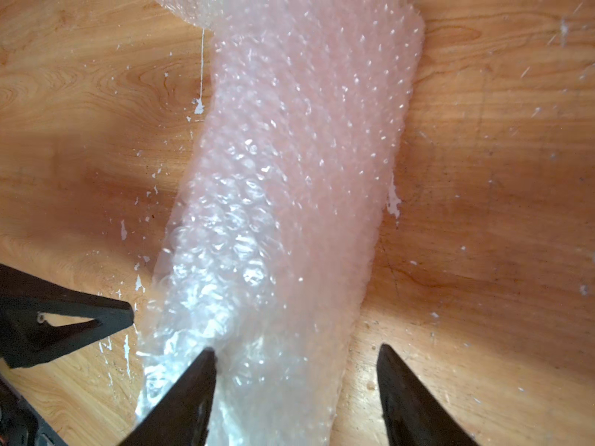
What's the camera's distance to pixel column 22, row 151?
~35.8 centimetres
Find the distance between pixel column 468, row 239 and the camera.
~13.0 centimetres
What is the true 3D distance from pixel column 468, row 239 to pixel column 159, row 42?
~30.4 centimetres
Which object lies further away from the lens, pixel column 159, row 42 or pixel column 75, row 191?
pixel column 75, row 191
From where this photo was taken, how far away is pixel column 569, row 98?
~11.6 centimetres
